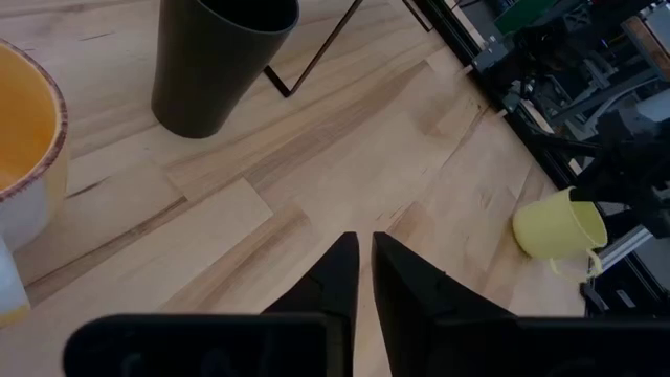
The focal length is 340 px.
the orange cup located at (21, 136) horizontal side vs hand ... left
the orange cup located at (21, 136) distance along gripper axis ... 7 cm
